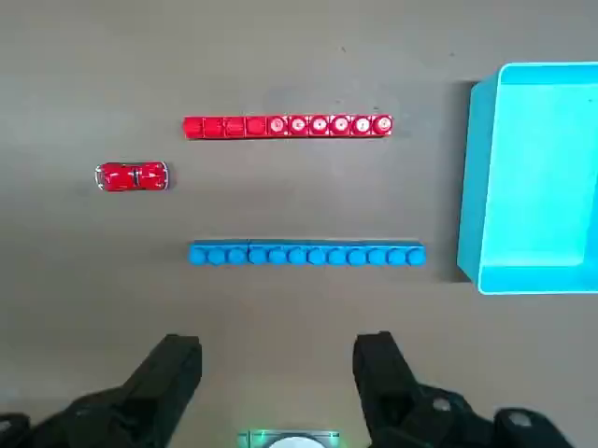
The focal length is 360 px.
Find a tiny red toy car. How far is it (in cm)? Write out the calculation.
Pixel: (132, 178)
Edges: (95, 177), (168, 176)
Apparent size = √((168 − 95)² + (177 − 176)²) = 73 px
Physical size ≈ 12.2 cm
Distance from the camera = focal length × physical size ÷ apparent size = 360 × 12.2 ÷ 73 = 60.2 cm
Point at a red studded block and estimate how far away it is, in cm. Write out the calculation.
Pixel: (288, 126)
Edges: (182, 128), (392, 125)
Apparent size = √((392 − 182)² + (128 − 125)²) = 210 px
Physical size ≈ 30.6 cm
Distance from the camera = focal length × physical size ÷ apparent size = 360 × 30.6 ÷ 210 = 52.5 cm
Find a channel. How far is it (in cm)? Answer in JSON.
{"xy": [299, 187], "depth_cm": 59.6}
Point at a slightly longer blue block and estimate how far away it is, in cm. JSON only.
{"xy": [307, 255], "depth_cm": 57.1}
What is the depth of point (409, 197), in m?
0.598
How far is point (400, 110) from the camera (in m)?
0.568
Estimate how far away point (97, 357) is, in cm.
66.7
